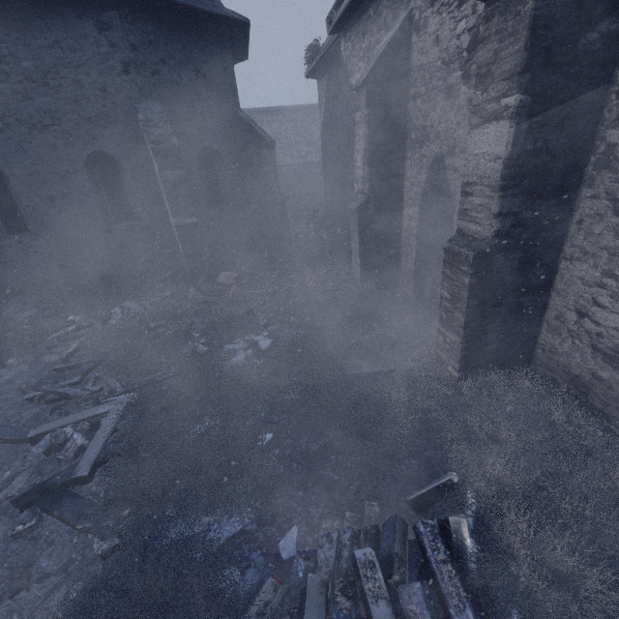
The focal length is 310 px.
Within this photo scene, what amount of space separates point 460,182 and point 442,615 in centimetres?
583

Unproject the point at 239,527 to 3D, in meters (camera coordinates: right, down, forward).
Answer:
(-0.74, 2.30, 3.27)

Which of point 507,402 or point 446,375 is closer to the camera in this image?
point 507,402

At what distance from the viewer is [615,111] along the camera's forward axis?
3.11 meters

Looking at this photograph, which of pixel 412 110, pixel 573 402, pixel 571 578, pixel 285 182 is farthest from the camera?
pixel 285 182

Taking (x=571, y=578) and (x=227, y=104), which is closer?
(x=571, y=578)

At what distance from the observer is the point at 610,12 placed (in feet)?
9.25

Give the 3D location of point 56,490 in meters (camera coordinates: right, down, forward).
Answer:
(-2.99, 2.15, 3.66)

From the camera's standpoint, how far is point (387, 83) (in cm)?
647

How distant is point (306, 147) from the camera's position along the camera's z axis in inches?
1374

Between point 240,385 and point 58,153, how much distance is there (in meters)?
8.35

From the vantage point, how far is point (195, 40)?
28.9 ft

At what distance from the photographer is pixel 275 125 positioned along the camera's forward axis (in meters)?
35.8

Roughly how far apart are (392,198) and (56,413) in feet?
25.9

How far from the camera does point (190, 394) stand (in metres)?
5.26

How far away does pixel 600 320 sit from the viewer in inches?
141

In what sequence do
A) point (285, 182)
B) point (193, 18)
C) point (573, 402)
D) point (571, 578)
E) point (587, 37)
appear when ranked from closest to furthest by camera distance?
1. point (571, 578)
2. point (587, 37)
3. point (573, 402)
4. point (193, 18)
5. point (285, 182)

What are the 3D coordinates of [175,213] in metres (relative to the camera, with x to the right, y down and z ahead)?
(-3.66, -2.63, 8.46)

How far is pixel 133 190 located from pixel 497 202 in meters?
9.30

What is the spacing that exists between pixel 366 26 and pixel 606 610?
11.1m

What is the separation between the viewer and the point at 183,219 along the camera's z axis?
852 centimetres

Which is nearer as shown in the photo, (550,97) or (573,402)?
(550,97)

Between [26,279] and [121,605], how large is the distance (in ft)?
33.8
